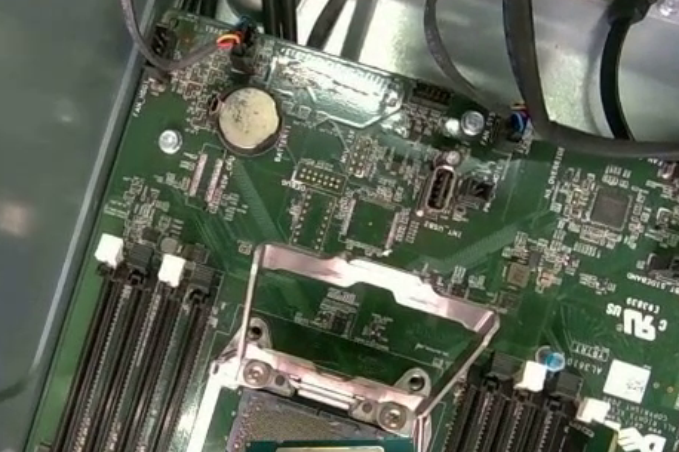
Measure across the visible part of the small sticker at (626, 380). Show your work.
True size ≈ 1.3 cm
Edge pixels: (608, 375), (645, 386)
Size in pixels = √((645 − 608)² + (386 − 375)²) = 39 px
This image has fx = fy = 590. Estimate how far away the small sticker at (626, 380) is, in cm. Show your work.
Distance from the camera = focal length × true size / size in pixels = 590 × 1.3 / 39 = 19.7 cm
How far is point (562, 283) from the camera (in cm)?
19.3
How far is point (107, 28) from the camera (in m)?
0.17
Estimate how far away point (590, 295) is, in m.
0.19
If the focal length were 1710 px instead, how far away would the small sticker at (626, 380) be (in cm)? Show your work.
Distance from the camera = focal length × true size / size in pixels = 1710 × 1.3 / 39 = 57.0 cm
